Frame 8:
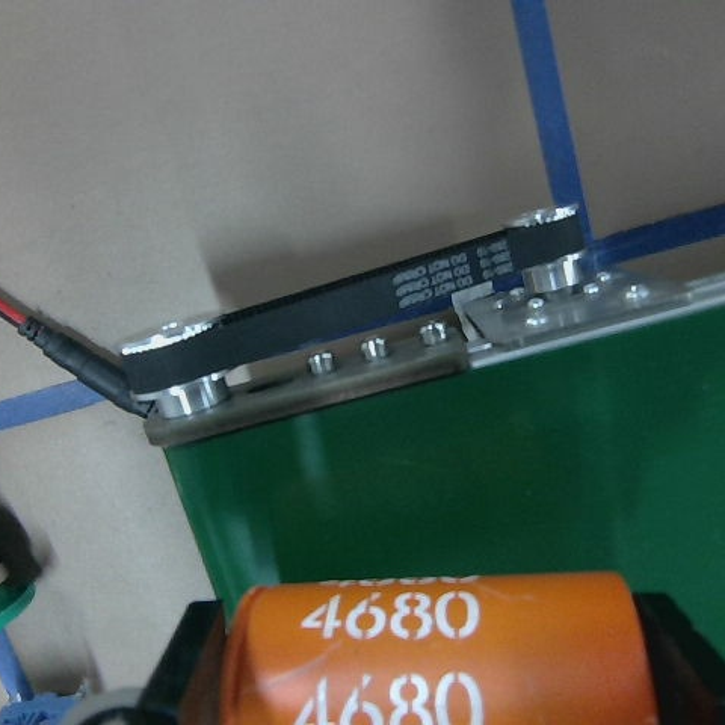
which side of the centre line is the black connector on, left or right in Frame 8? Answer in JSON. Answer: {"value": "left"}
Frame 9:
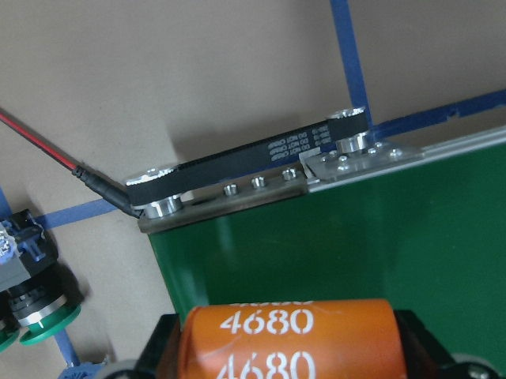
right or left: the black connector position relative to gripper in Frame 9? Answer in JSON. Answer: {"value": "left"}
